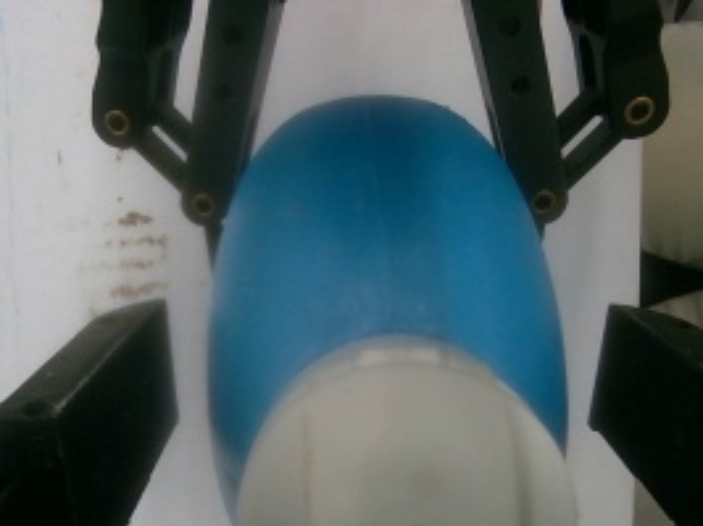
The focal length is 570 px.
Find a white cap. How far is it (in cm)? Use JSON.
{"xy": [406, 498], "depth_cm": 4.2}
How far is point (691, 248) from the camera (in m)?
0.428
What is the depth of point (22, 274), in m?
0.279
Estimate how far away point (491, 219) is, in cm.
6.6
